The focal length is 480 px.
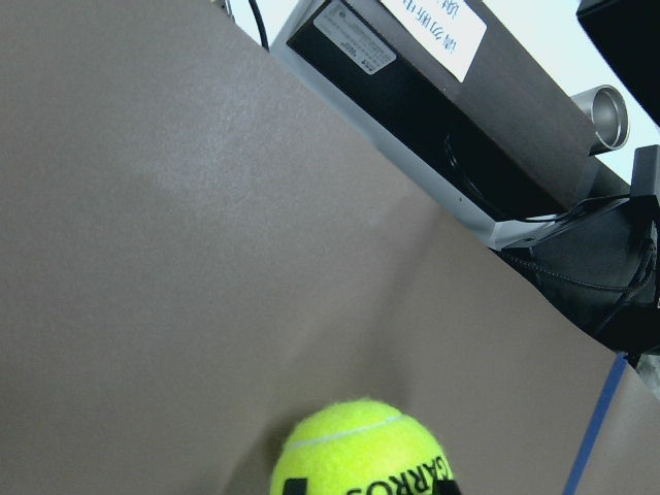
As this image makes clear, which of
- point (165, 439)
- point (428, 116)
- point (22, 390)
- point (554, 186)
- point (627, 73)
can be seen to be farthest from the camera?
point (554, 186)

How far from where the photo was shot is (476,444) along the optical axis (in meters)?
0.255

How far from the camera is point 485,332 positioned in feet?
0.862

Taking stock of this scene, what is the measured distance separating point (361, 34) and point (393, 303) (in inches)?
6.44

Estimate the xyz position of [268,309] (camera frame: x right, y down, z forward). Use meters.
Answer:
(-0.026, 0.027, 0.203)

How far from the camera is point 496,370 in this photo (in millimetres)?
265

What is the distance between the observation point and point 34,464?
0.160m

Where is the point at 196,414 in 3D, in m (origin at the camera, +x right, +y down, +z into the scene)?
(-0.052, 0.066, 0.186)

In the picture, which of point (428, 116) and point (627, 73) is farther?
point (428, 116)

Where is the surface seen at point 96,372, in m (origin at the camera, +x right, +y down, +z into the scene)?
(-0.084, 0.045, 0.170)

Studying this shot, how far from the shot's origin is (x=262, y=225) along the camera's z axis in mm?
203

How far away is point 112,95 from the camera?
0.583 feet

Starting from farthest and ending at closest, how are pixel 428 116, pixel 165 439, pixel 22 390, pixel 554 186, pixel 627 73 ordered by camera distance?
pixel 554 186
pixel 428 116
pixel 627 73
pixel 165 439
pixel 22 390

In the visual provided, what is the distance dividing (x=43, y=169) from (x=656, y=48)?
11.79 inches

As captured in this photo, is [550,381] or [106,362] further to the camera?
[550,381]

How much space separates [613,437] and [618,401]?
0.024 meters

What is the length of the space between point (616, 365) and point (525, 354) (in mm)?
89

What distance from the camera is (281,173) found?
0.209 metres

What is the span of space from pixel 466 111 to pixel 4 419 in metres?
0.290

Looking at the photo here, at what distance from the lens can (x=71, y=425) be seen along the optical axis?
166 mm

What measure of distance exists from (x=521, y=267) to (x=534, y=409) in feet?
0.407

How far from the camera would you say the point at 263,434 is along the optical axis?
19.9 cm
